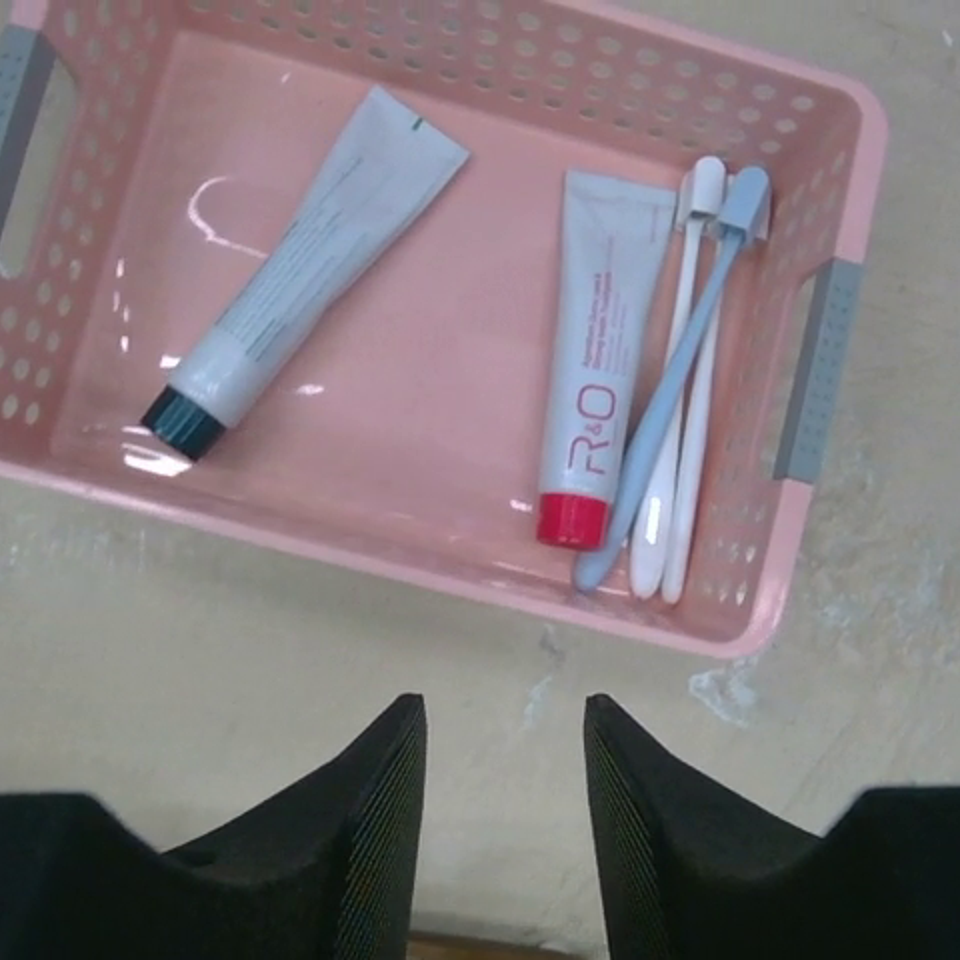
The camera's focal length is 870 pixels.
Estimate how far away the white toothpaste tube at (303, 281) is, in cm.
36.3
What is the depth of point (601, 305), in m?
0.354
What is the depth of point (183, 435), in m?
0.327
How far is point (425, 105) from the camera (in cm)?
37.5
